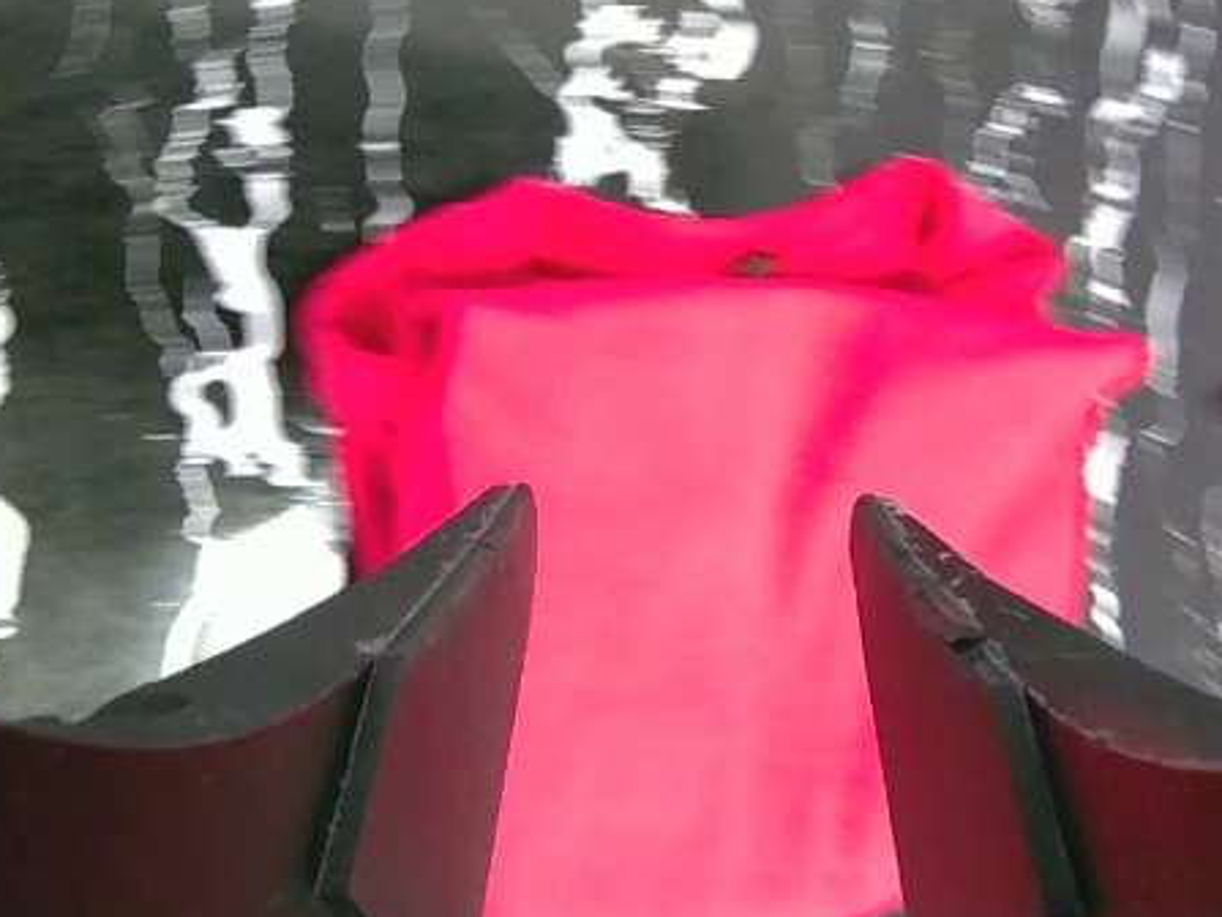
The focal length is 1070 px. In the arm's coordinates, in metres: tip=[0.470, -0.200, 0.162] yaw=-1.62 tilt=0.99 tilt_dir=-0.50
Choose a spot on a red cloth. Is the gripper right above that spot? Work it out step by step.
Red cloth: at (694, 383)
Spot straight below the gripper: (422, 463)
Offset right in the picture ≈ 0.072 m
Offset up in the picture ≈ 0.019 m
Picture right, in the arm's axes = (cos(yaw), sin(yaw)) = (cos(-1.62), sin(-1.62)) = (-0.049, -0.999)
Picture up, in the arm's axes = (-sin(yaw), cos(yaw)) = (0.999, -0.049)
Move = offset right × picture right + offset up × picture up = 0.072 × (-0.049, -0.999) + 0.019 × (0.999, -0.049) = (0.015, -0.073) m
Target = tip + move = (0.470, -0.200) + (0.015, -0.073) = (0.485, -0.273) m
Length of the move = √(0.015² + (-0.073)²) = 0.075 m
Lined up (within 0.02 m)? 0.075 ≥ 0.02, so no
